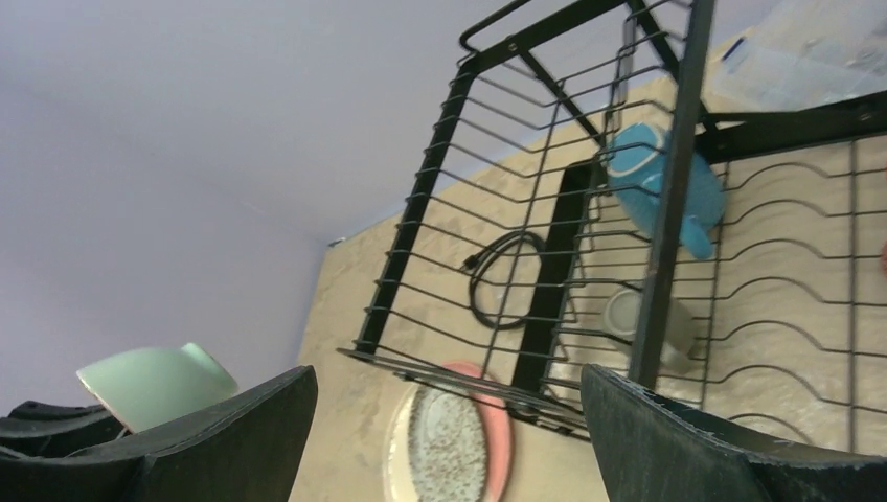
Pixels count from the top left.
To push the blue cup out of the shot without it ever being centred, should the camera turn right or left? Left
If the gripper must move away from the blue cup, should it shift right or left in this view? Left
